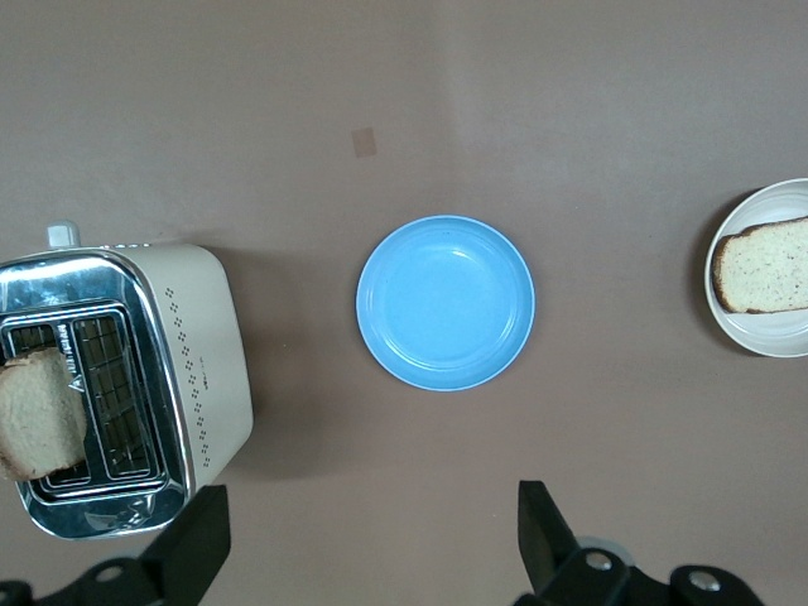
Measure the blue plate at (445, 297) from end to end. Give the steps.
Actual size: about 19.9 cm
Edge pixels: (356, 303), (534, 303)
Size in pixels = 534 - 356 = 178 px
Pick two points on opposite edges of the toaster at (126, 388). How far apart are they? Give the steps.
Actual size: about 24.6 cm
Edge pixels: (106, 247), (146, 529)
Size in pixels = sqrt((146 - 106)^2 + (529 - 247)^2) = 285 px
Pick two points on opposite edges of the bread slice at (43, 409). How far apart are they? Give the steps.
Actual size: about 10.2 cm
Edge pixels: (43, 350), (43, 476)
Size in pixels = 476 - 350 = 126 px
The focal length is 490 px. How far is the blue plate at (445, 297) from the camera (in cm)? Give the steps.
Distance = focal length * actual size / size in pixels = 490 * 19.9 / 178 = 54.8 cm
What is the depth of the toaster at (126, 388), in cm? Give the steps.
Distance = focal length * actual size / size in pixels = 490 * 24.6 / 285 = 42.3 cm
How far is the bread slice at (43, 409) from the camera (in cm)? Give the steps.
Distance = focal length * actual size / size in pixels = 490 * 10.2 / 126 = 39.7 cm
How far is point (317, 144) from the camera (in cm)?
54.3
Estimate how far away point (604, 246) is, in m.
0.556
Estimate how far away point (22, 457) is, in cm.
37.8
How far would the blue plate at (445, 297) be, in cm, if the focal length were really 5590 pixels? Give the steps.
Distance = focal length * actual size / size in pixels = 5590 * 19.9 / 178 = 624.9 cm
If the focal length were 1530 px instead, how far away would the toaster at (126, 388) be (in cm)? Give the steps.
Distance = focal length * actual size / size in pixels = 1530 * 24.6 / 285 = 132.1 cm
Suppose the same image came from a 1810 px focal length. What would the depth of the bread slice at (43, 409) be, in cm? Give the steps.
Distance = focal length * actual size / size in pixels = 1810 * 10.2 / 126 = 146.5 cm
